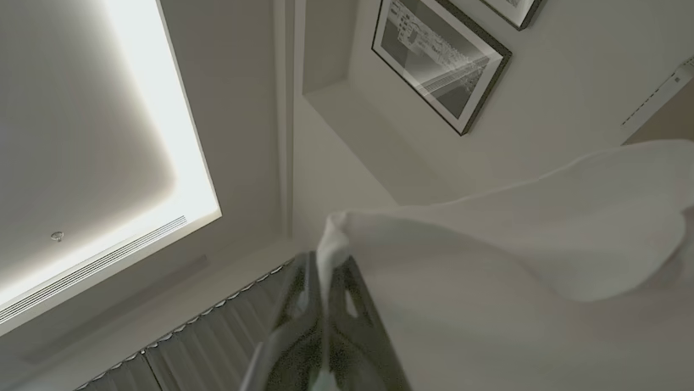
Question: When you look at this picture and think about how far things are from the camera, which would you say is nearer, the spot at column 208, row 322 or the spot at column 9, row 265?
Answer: the spot at column 9, row 265

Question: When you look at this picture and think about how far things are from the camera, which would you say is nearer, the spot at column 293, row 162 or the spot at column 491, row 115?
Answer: the spot at column 491, row 115

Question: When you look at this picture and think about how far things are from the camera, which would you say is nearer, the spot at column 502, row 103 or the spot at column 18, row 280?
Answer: the spot at column 502, row 103

